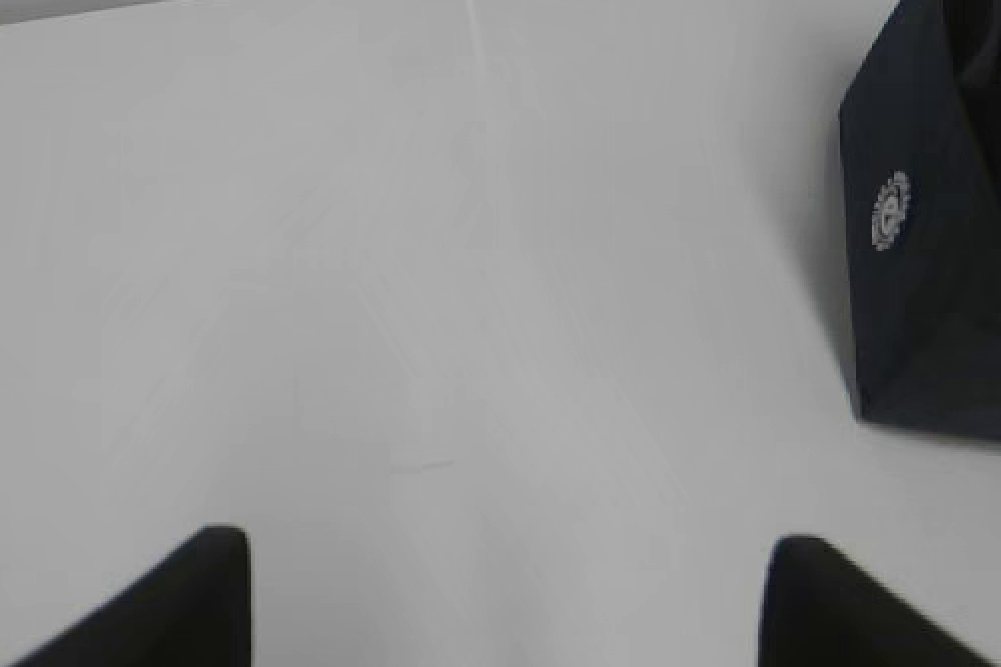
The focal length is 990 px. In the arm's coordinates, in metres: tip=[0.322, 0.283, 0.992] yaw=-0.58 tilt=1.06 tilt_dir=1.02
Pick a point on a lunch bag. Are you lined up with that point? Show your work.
Lunch bag: pixel (997, 205)
Spot straight below the gripper: below the picture
Gap right in the picture ~ 0.140 m
Gap up in the picture ~ 0.161 m
Picture right, in the arm's axes = (cos(yaw), sin(yaw)) = (cos(-0.58), sin(-0.58)) = (0.836, -0.548)
Picture up, in the arm's axes = (-sin(yaw), cos(yaw)) = (0.548, 0.836)
Move = gap right * picture right + gap up * picture up = 0.140 * (0.836, -0.548) + 0.161 * (0.548, 0.836) = (0.205, 0.058) m
Goal = tip + move = (0.322, 0.283) + (0.205, 0.058) = (0.527, 0.341) m
Length of the move = sqrt(0.205**2 + 0.058**2) = 0.213 m
Lined up (within 0.02 m)? 0.213 >= 0.02, so no
